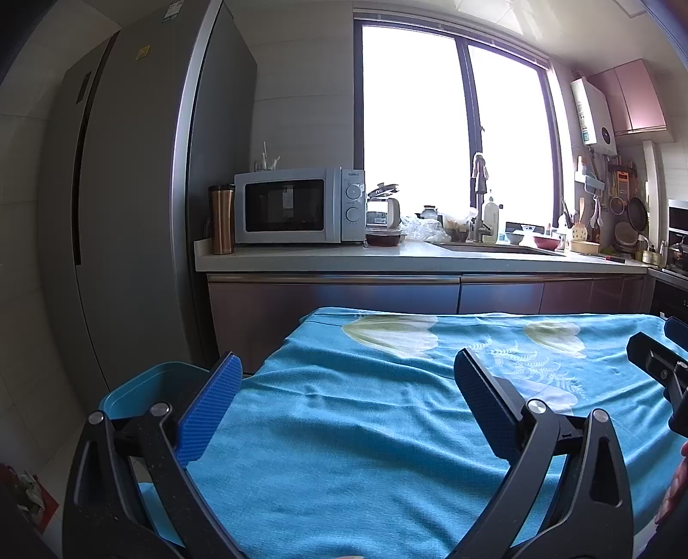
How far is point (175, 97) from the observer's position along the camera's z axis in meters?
0.472

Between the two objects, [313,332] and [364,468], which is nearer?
[364,468]

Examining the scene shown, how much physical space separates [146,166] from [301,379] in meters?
0.675

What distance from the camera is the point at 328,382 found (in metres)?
0.289

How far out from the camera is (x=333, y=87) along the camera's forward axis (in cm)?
107.0

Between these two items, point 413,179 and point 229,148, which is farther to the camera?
point 413,179

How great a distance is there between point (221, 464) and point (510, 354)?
15.34 inches

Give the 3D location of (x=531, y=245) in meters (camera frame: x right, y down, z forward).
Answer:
(0.965, -0.171, 1.138)

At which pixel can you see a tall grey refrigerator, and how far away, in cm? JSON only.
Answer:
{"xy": [129, 207], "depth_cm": 52.9}

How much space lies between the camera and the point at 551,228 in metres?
1.301

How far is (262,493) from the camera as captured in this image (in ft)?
0.448

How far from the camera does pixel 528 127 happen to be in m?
1.218

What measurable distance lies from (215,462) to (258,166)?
1.052 metres

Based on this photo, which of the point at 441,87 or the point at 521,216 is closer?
the point at 441,87

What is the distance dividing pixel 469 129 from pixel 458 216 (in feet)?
1.943

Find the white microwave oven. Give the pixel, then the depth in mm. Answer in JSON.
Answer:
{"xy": [296, 207], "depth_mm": 828}

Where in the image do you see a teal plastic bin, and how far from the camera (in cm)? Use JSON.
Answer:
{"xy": [141, 386], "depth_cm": 31.3}

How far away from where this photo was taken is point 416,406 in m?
0.245

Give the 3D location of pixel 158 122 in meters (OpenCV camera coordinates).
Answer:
(-0.510, -0.420, 0.484)

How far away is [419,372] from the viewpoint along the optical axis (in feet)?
0.968
